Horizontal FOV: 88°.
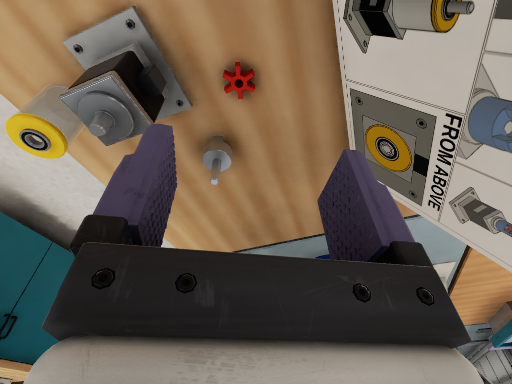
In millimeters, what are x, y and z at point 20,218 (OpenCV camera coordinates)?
(-1606, 181, 1799)

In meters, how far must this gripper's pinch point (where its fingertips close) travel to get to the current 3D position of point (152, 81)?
0.185

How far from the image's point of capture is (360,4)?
22.8cm

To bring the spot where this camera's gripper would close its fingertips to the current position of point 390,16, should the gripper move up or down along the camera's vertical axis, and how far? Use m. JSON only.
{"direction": "up", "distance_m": 0.129}

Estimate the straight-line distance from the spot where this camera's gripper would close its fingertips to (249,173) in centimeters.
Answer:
29.2

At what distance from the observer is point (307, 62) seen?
0.298 m

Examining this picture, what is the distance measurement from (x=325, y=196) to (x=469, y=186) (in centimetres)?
19.6

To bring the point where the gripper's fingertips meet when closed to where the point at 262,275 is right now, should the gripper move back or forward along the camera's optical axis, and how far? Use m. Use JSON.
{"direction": "back", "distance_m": 0.066}

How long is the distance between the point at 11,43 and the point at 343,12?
0.343 metres

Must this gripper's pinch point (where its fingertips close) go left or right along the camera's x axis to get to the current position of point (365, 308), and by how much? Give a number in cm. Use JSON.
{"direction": "right", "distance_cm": 2.7}

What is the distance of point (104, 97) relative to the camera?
228 millimetres

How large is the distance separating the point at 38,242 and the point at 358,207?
2063mm

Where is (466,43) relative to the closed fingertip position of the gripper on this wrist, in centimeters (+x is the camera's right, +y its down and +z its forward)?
(14.3, -8.9, 4.8)

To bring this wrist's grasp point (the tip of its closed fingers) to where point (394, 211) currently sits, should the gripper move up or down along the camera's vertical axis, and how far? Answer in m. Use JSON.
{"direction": "down", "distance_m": 0.019}

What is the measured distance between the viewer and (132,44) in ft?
0.882

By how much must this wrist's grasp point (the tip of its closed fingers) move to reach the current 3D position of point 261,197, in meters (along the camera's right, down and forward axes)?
(0.010, 0.021, 0.335)

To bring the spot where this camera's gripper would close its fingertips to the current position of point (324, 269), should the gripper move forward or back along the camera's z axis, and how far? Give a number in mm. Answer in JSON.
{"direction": "back", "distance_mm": 62}

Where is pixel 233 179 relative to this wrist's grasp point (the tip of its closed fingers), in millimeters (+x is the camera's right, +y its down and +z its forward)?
(-36, -9, 301)

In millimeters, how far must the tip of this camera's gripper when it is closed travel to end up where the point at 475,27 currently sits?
173

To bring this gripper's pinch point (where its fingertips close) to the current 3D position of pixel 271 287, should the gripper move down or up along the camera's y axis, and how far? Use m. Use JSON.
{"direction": "down", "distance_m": 0.035}
